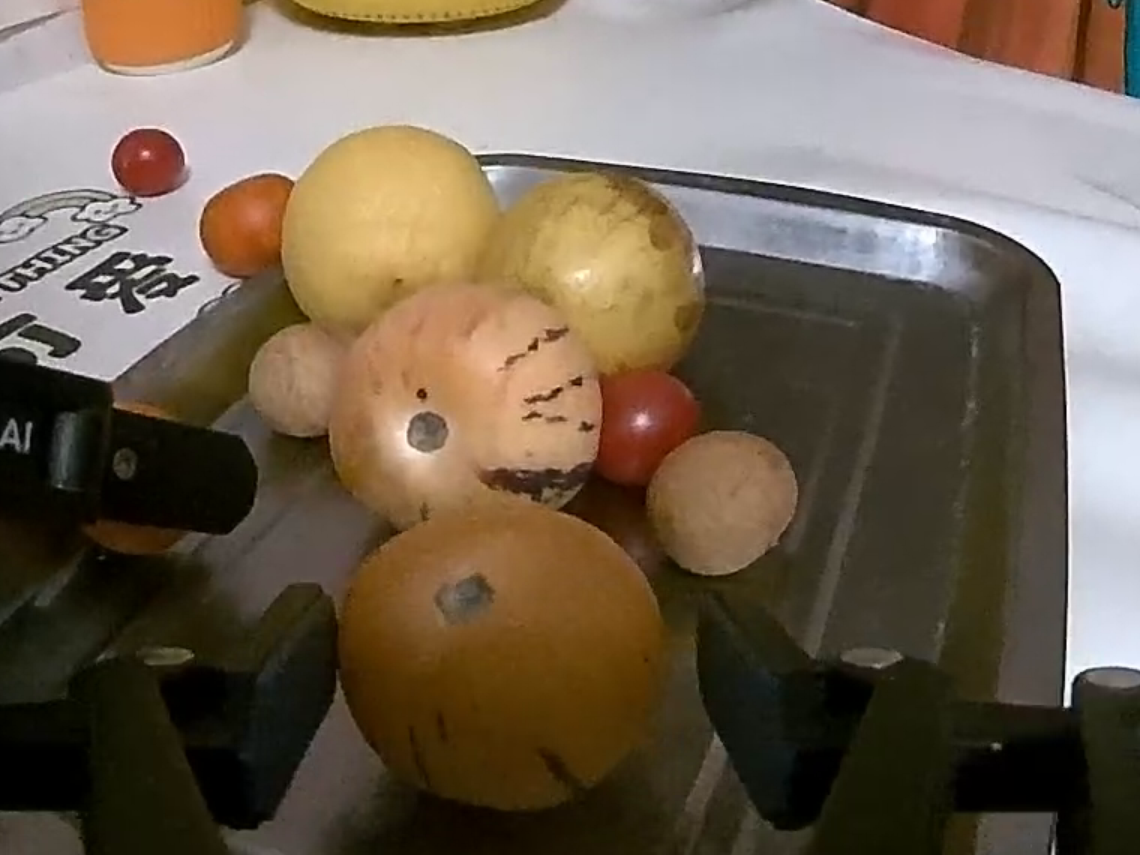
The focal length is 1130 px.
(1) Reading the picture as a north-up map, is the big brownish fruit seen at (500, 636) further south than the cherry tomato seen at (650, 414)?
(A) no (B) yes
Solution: B
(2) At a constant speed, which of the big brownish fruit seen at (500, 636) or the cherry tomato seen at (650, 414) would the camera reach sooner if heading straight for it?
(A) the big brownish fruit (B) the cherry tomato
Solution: A
